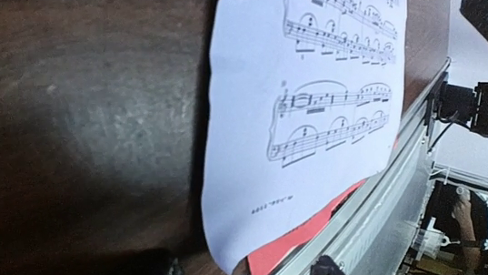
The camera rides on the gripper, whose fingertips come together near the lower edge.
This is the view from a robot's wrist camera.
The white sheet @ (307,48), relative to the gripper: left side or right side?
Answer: Right, no doubt.
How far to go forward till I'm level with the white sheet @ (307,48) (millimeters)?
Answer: I'd say 60 millimeters.
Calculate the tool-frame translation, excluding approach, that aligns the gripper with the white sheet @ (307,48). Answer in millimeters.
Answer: It's 24 millimeters right and 60 millimeters up.
